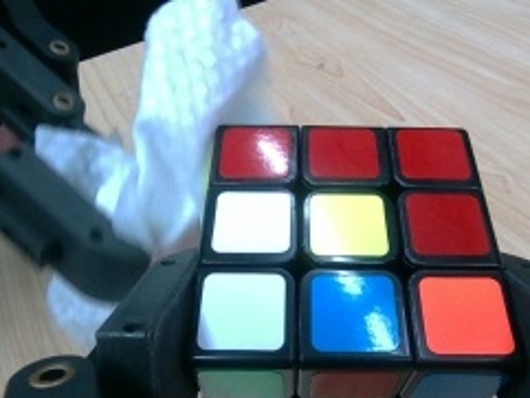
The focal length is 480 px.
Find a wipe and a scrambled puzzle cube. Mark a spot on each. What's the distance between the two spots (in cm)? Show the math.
Wipe: pixel (144, 188), depth ≈ 10.5 cm
Scrambled puzzle cube: pixel (357, 339), depth ≈ 7.1 cm
Difference across the image ≈ 5.1 cm
Depth difference = 10.5 - 7.1 = 3.4 cm
Distance = √(difference across the image² + depth difference²) = √(5.1² + 3.4²) = 6.1 cm
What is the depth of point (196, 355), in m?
0.070
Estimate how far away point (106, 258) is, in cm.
10.1
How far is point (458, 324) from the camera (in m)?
0.072
